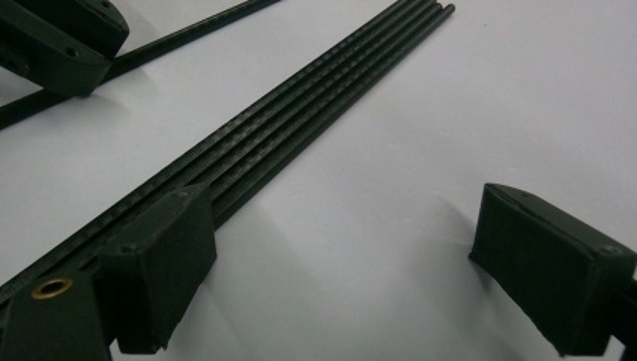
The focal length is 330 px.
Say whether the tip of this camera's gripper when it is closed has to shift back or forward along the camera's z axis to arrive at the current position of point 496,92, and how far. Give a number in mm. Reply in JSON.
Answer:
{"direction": "forward", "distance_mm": 19}

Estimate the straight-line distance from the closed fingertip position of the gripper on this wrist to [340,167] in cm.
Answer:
1.1

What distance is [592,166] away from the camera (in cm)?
11.5

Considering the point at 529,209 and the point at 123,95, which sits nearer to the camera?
the point at 529,209

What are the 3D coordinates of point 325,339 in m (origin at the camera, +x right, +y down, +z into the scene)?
(0.002, 0.044, 0.090)

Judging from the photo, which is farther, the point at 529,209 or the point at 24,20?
the point at 24,20

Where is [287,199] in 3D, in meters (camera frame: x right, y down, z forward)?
(-0.010, 0.006, 0.110)

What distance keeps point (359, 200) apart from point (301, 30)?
0.286ft

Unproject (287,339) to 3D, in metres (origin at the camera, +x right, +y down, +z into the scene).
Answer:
(-0.008, 0.044, 0.090)

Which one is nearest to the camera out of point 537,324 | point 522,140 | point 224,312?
point 537,324

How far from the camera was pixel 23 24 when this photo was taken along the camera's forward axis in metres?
0.10

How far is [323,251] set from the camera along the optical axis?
101mm

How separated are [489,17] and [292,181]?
0.12 metres

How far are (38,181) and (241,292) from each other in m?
0.08

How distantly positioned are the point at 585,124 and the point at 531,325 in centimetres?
8.2

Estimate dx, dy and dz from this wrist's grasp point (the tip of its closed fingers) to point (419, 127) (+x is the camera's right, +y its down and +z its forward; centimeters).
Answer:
(3.0, -2.7, 1.1)

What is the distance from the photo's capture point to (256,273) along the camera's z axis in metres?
0.10

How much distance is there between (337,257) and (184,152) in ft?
0.22

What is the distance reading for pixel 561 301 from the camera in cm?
6.4

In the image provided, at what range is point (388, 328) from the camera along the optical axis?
0.298ft

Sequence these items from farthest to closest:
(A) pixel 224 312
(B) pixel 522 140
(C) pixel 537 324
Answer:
(B) pixel 522 140
(A) pixel 224 312
(C) pixel 537 324

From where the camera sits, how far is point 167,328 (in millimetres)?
62

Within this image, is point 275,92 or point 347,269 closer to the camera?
point 347,269

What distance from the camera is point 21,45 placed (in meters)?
0.10

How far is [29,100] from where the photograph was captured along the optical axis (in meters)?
0.13

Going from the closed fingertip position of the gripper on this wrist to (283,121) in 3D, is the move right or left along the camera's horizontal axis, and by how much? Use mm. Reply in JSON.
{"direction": "left", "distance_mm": 22}

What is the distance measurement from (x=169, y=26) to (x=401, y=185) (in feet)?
0.42
